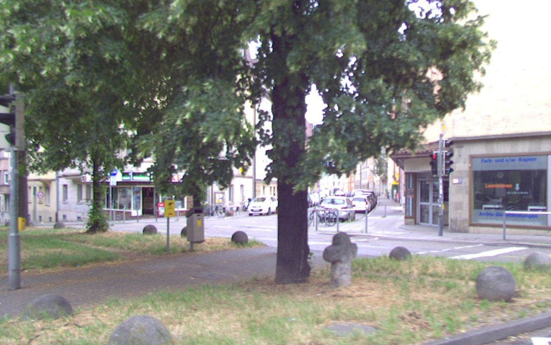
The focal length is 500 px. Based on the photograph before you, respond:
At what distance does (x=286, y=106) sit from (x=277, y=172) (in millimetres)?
1005

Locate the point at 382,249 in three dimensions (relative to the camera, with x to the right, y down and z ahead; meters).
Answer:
(3.14, 2.20, 14.28)

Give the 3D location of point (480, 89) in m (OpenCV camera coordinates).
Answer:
(3.73, -1.47, 8.79)

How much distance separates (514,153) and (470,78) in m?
9.76

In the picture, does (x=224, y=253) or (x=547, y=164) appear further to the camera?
(x=547, y=164)

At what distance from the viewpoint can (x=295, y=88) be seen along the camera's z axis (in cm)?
758

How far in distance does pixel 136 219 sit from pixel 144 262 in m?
27.5

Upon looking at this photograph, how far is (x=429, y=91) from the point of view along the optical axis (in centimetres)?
802

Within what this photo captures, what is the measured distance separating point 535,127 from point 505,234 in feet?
12.5

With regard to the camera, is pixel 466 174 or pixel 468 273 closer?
pixel 468 273

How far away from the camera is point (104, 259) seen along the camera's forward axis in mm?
11548

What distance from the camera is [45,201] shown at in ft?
174

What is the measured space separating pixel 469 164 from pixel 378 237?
441cm

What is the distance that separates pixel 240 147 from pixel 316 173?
1241 mm

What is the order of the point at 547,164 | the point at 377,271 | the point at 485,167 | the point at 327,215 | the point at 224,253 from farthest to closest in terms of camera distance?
the point at 327,215 → the point at 485,167 → the point at 547,164 → the point at 224,253 → the point at 377,271

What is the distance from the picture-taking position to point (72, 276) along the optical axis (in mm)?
9637

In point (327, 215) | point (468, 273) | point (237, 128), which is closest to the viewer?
point (237, 128)

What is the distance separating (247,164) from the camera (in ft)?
21.4

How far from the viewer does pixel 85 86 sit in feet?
25.7

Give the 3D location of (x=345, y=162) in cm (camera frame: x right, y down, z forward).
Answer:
(86, -12, 599)

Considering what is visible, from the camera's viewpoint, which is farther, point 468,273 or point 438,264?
point 438,264

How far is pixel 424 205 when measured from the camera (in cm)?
2216

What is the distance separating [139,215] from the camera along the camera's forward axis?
3835cm
